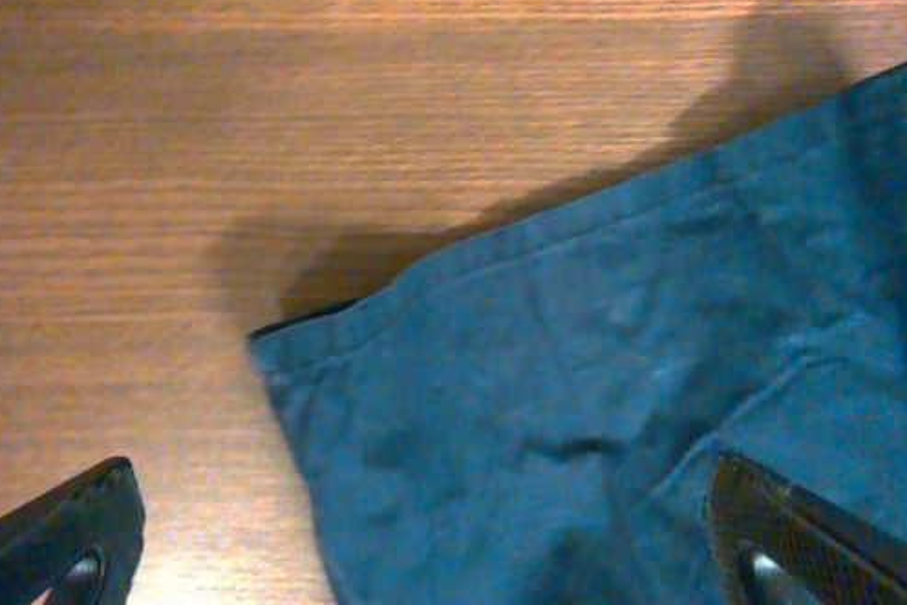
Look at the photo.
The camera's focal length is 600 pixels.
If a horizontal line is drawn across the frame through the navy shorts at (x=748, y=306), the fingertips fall below it.
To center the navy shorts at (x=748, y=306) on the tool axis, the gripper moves 0.118 meters to the right and 0.033 meters down.
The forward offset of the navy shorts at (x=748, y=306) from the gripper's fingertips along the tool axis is 0.120 meters.
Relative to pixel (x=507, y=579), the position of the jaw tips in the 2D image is higher.
